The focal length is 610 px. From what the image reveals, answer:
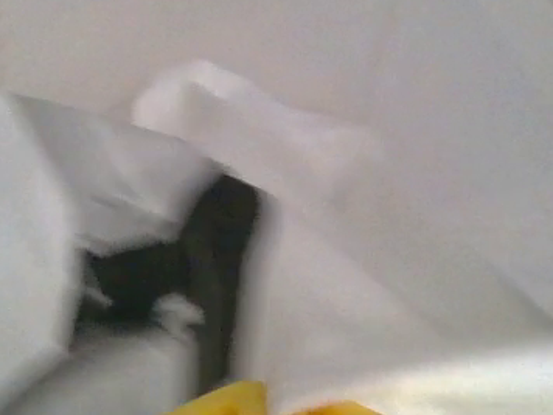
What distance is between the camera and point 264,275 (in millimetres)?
388

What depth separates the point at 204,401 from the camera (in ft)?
0.28

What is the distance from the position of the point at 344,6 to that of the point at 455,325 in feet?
0.83

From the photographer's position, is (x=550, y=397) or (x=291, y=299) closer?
(x=550, y=397)

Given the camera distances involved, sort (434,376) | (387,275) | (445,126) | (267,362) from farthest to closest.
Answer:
(445,126), (387,275), (267,362), (434,376)

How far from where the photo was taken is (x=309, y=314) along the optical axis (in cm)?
39.6

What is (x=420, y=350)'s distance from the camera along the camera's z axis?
1.407 ft

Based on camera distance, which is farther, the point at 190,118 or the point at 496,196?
the point at 496,196

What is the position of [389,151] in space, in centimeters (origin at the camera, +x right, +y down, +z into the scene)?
(8.3, -4.2, 45.6)

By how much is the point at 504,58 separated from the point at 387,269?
242mm

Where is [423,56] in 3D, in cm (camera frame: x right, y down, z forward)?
(11.9, -12.3, 49.7)

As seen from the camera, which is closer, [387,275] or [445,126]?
[387,275]

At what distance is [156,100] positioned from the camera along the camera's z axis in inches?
15.01

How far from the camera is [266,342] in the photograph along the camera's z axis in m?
0.38

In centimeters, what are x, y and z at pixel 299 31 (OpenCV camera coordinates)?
(1.6, -12.9, 44.5)

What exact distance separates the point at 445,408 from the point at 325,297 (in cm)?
30.9

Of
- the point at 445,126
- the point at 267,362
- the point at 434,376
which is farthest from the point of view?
the point at 445,126

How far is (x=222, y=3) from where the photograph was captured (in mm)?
421

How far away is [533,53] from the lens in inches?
22.11

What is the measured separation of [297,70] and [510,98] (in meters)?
0.21

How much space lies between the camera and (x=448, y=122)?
1.612 ft

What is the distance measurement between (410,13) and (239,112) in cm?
19.3

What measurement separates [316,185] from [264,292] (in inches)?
3.32
